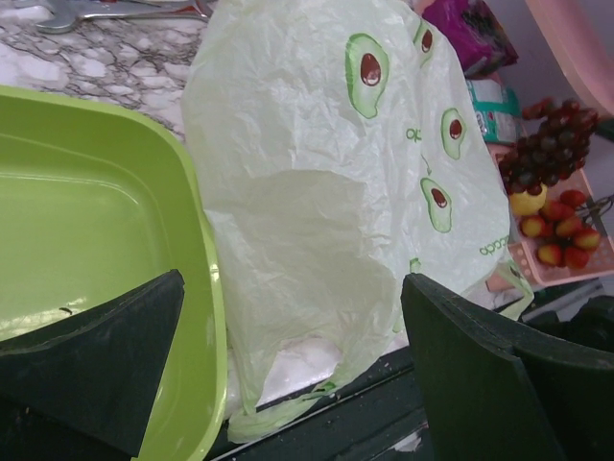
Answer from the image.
Checking: how far is pixel (549, 434) from my camera right now? Give it in centimetres.
~6.3 cm.
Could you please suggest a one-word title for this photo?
Countertop
which one closer to camera, pixel (341, 137) or the green tray at (95, 191)?
Pixel (341, 137).
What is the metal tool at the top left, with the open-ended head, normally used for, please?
Turning nuts and bolts
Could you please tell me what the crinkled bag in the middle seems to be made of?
Thin plastic
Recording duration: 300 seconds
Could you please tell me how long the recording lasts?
300 seconds
How far back from the lens is pixel (155, 359)? Give it in centimetres.
~12.5 cm.
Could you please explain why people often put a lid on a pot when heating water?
A lid keeps heat and steam in, so the water boils faster.
Estimate the camera's range to pixel (118, 336). Give it in centimetres.
~10.1 cm.
